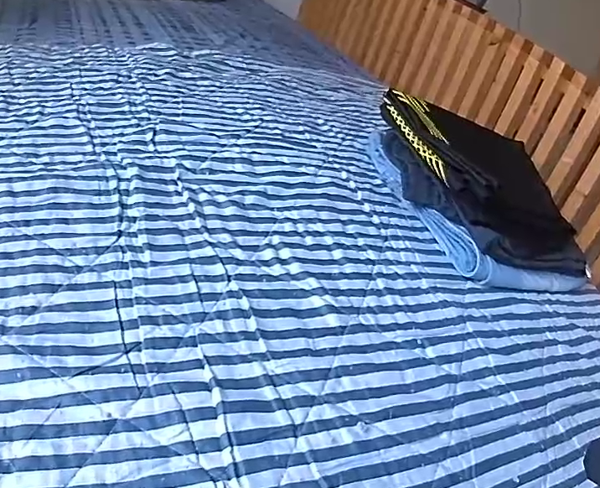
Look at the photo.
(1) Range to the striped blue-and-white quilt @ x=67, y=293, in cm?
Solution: The striped blue-and-white quilt @ x=67, y=293 sits about 36.2 cm away.
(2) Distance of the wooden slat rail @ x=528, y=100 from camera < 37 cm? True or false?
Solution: False
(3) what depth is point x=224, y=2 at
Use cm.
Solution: Estimated at 154.0 cm.
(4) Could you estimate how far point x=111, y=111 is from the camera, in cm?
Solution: 63.0 cm, roughly.
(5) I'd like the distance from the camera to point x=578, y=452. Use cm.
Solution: Roughly 41.8 cm.
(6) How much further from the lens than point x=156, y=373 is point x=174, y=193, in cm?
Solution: Approximately 18.7 cm.
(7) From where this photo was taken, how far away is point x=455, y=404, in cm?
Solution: Looks like 40.7 cm.
